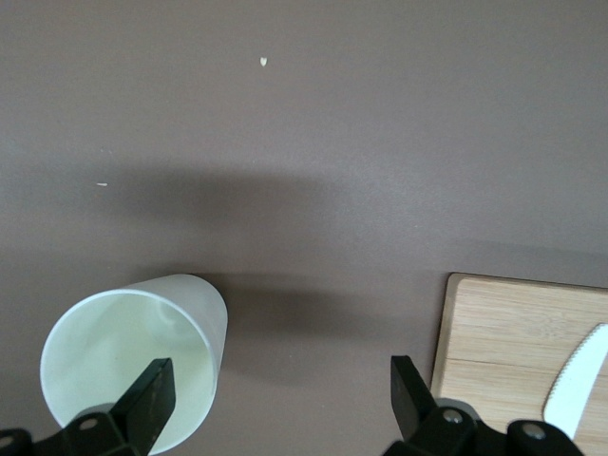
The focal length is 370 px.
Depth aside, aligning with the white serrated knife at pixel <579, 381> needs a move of 0.184 m right and 0.044 m down.
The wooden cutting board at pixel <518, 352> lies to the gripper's right.
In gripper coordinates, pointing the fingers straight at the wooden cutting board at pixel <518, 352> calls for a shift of 0.145 m right and 0.025 m down.
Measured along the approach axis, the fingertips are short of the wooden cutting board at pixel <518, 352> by 0.061 m.
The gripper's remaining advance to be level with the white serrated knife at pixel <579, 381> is 0.060 m.
